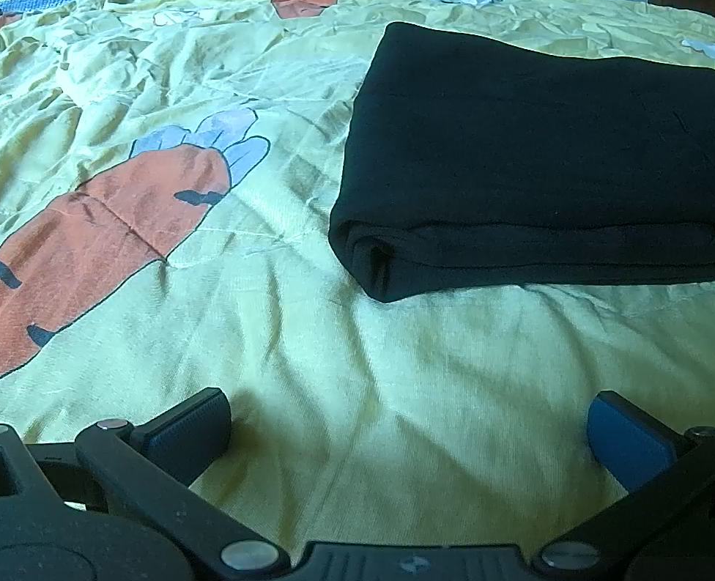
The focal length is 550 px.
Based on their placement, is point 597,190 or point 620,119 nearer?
point 597,190

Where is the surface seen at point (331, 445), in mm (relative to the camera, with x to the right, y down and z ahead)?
(-7, 39, 136)

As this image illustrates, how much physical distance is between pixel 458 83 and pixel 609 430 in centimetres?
20.1

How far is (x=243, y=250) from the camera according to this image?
199mm

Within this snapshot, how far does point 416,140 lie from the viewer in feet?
0.689

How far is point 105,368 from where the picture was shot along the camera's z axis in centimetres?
16.0

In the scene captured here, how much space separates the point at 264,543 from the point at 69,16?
2.455 feet

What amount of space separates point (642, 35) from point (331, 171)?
1.283ft

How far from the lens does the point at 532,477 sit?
12.5cm

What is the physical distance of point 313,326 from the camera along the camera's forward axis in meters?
0.168

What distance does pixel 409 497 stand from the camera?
0.124 meters

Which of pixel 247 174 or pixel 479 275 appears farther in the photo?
pixel 247 174

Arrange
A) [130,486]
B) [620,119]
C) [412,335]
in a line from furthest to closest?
[620,119], [412,335], [130,486]

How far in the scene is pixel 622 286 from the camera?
6.82 inches

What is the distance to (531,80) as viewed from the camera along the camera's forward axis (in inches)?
10.68

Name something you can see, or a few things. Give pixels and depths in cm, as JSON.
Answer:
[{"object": "yellow carrot-print bedspread", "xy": [127, 130], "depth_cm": 29.2}]

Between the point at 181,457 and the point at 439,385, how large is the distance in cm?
7.1

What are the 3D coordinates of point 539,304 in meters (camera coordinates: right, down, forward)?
(0.057, 0.005, 0.167)
